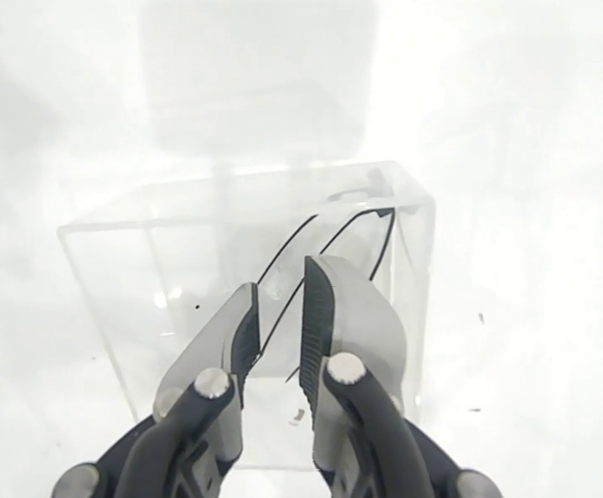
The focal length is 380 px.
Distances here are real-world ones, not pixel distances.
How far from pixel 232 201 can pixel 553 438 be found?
0.167 meters

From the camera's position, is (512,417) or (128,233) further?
(512,417)

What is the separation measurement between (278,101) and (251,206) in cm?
3.5

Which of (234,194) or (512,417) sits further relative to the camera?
(512,417)

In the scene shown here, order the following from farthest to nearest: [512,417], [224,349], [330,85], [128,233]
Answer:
[512,417], [128,233], [330,85], [224,349]

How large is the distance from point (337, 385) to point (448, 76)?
0.091 m

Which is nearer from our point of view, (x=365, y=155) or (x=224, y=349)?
(x=224, y=349)

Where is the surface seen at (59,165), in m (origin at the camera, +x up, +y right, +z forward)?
(0.029, -0.086, 0.129)

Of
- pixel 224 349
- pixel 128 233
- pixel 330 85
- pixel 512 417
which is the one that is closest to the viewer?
pixel 224 349

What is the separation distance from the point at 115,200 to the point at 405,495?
0.127 metres

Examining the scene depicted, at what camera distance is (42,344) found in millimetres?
162

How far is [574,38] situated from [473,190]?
43 mm

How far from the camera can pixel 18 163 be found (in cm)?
13.0

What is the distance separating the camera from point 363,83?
0.115 m

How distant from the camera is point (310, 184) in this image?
12.6cm

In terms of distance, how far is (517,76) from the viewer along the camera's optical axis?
112 mm

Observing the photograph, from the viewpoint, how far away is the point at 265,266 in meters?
0.139

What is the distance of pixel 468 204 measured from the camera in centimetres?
12.6

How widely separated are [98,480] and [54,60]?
12.1cm

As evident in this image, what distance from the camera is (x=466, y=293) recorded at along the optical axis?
13.8 centimetres

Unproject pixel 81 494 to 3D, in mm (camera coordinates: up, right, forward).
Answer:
(-45, -41, 62)

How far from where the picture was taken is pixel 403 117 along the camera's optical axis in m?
0.118

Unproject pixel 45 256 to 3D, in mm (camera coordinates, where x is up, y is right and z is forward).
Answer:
(-4, -104, 144)
